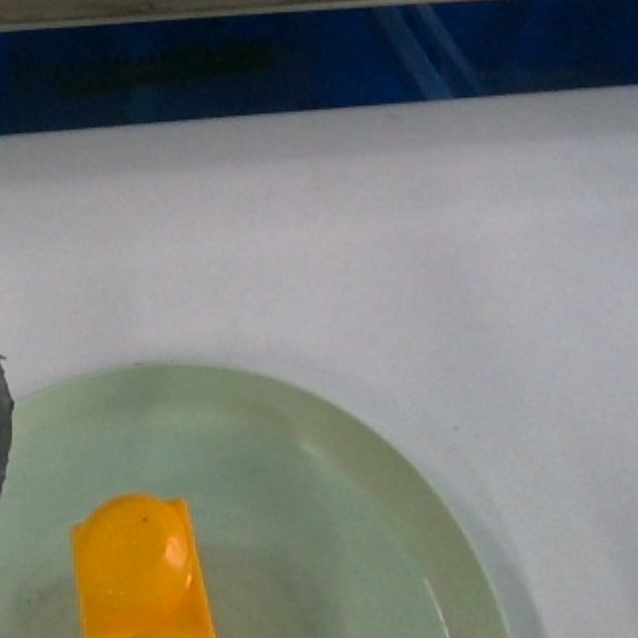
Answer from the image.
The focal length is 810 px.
If the left and right halves of the photo were swapped, would the orange-yellow block @ (x=140, y=585) end up in the right half? yes
Suppose the photo fades out column by column, beginning on the left. Is the orange-yellow block @ (x=140, y=585) gone before the middle of the picture? yes
